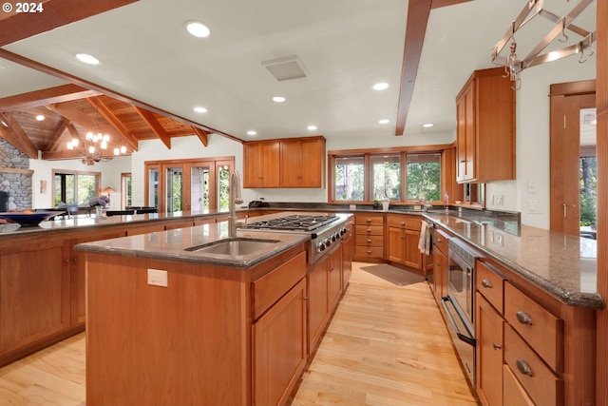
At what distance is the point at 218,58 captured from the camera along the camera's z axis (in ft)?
7.34

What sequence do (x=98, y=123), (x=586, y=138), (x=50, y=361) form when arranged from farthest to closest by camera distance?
(x=98, y=123) → (x=586, y=138) → (x=50, y=361)

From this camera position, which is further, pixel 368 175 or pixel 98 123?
pixel 98 123

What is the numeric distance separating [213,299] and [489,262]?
4.34 feet

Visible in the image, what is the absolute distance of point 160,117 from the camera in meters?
5.77

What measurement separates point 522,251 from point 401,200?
4.00m

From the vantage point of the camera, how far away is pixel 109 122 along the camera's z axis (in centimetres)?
595

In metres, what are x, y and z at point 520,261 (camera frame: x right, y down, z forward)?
(0.84, 0.23, 1.00)

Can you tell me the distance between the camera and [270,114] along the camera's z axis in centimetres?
382

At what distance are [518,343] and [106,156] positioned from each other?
9942 mm

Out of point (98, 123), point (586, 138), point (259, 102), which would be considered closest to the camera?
point (586, 138)

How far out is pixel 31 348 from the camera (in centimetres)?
192

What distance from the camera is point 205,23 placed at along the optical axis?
1.77 m

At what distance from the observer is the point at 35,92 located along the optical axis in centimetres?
354

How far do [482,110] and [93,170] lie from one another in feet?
38.7

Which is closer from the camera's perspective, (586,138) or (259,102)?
(586,138)

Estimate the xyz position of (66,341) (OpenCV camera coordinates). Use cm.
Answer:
(-194, 113, 210)

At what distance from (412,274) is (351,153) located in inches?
101

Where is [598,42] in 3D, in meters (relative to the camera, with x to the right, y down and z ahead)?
(0.76, -0.42, 0.67)

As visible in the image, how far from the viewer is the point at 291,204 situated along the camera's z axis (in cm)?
568

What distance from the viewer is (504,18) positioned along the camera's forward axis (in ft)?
5.57

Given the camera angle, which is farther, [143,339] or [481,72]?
[481,72]

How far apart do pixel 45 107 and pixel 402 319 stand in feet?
29.5
